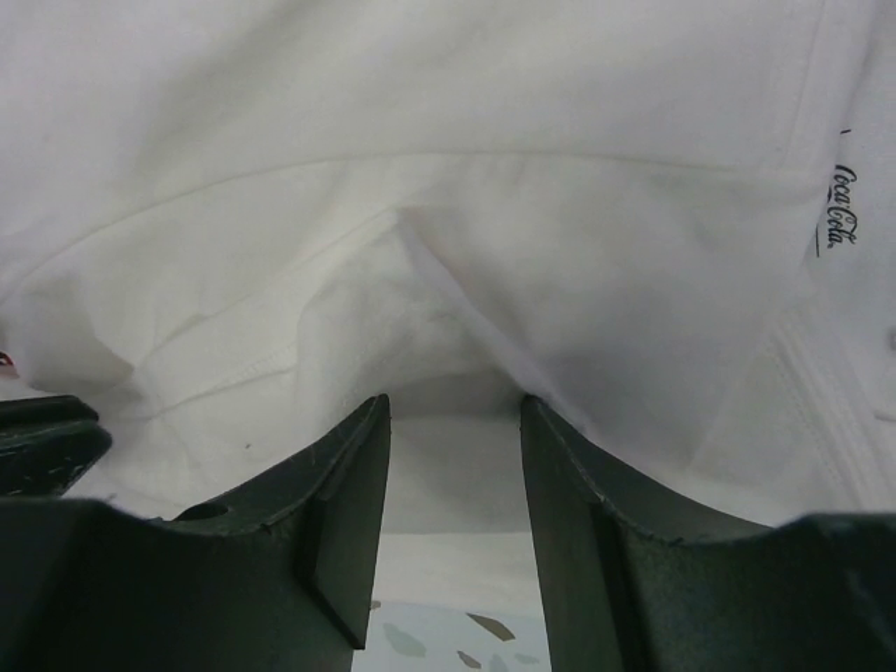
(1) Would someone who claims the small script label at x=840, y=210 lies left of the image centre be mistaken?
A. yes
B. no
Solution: A
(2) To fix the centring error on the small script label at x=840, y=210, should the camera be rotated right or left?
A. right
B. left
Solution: A
